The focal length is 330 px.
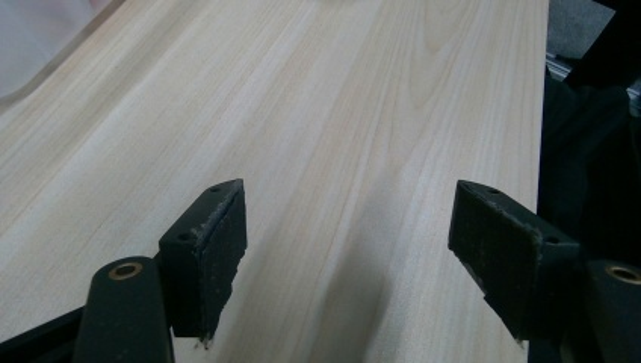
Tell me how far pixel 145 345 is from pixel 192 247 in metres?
0.02

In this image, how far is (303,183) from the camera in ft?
0.45

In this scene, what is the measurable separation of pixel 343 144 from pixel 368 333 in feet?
0.26

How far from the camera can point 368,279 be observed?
125 mm

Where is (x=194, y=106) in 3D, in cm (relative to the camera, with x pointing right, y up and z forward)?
(-5.5, 3.3, 14.3)

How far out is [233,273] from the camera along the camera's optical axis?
8.3cm

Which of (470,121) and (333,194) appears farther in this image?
(470,121)

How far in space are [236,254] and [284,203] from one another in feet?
0.16

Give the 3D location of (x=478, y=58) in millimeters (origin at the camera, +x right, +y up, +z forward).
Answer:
(91, 71, 188)

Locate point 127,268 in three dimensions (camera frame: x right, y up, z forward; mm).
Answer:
(-38, -17, 65)

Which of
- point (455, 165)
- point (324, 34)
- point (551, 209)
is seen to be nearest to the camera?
point (455, 165)

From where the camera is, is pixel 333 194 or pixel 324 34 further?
pixel 324 34

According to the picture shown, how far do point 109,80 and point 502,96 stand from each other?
194 millimetres

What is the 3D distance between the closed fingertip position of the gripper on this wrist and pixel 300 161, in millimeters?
37

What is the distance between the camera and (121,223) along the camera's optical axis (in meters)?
0.12

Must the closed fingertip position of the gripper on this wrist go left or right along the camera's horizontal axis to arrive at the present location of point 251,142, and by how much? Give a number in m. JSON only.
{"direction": "left", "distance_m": 0.039}

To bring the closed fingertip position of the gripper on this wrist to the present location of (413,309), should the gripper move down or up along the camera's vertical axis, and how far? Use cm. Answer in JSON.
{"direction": "down", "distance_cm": 4.1}

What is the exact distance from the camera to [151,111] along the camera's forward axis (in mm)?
138

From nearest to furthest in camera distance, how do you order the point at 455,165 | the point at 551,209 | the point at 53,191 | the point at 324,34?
the point at 53,191 < the point at 455,165 < the point at 324,34 < the point at 551,209

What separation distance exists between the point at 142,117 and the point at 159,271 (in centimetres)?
9.5

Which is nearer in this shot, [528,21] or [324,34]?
[324,34]

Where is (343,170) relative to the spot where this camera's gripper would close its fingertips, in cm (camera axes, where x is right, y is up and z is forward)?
(0.0, 1.2, 2.9)

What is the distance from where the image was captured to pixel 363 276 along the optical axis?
12.5cm

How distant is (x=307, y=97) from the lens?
15.5 cm

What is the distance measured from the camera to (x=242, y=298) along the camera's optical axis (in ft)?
0.38

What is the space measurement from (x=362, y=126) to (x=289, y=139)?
0.116 feet

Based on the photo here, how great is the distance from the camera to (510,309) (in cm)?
7.2
